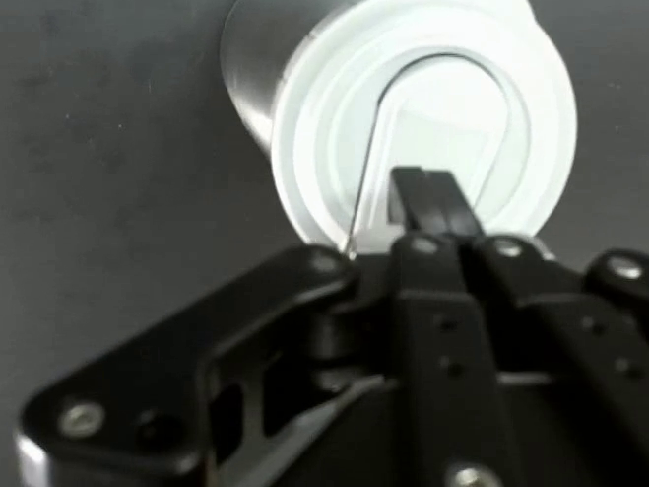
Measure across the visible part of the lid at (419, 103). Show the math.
Real size ~ 8.6 cm
Edge pixels: (274, 113), (573, 94)
Size in the image = sqrt((573 - 274)**2 + (113 - 94)**2) = 300 px
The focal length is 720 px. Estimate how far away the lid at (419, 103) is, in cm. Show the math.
Distance from the camera = focal length * real size / size in the image = 720 * 8.6 / 300 = 20.6 cm
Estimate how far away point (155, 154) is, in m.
0.433
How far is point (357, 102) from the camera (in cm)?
19.4
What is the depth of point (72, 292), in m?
0.445
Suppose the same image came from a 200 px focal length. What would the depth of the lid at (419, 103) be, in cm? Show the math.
Distance from the camera = focal length * real size / size in the image = 200 * 8.6 / 300 = 5.7 cm
